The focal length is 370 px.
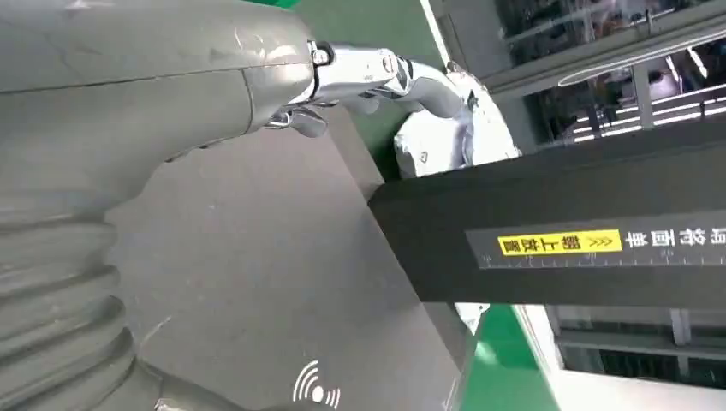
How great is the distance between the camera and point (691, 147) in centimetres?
24.5

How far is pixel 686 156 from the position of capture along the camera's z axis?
247mm

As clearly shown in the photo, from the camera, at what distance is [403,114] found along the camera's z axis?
0.560m

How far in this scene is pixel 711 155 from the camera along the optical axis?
0.790ft

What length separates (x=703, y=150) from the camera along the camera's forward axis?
24.2cm
